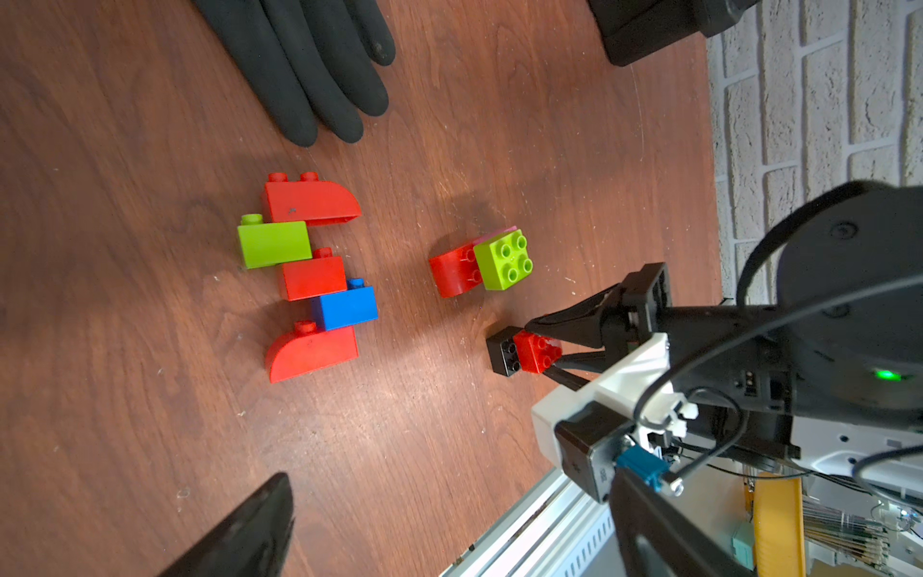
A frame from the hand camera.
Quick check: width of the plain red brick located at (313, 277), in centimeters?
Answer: 1.9 cm
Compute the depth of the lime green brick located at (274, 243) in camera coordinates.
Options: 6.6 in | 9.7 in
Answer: 6.6 in
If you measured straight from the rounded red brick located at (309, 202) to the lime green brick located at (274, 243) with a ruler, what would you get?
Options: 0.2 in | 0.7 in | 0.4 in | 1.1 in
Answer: 1.1 in
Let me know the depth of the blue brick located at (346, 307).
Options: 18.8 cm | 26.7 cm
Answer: 18.8 cm
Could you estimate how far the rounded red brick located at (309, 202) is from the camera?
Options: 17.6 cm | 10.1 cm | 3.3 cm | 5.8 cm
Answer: 17.6 cm
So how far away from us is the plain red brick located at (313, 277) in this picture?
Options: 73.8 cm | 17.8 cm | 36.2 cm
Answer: 17.8 cm
